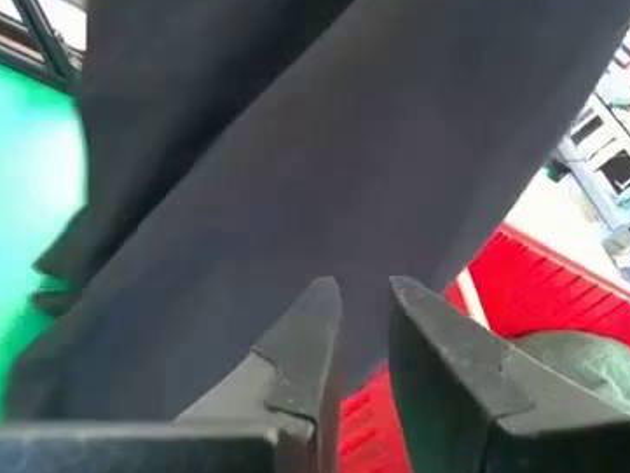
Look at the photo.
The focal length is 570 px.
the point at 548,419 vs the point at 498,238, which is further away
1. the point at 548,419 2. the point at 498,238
2
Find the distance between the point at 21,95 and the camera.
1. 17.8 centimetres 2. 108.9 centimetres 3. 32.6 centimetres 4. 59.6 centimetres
4
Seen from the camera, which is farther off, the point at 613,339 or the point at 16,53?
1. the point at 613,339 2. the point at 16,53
1
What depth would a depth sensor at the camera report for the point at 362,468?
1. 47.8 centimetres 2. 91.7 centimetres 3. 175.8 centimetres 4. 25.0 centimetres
1
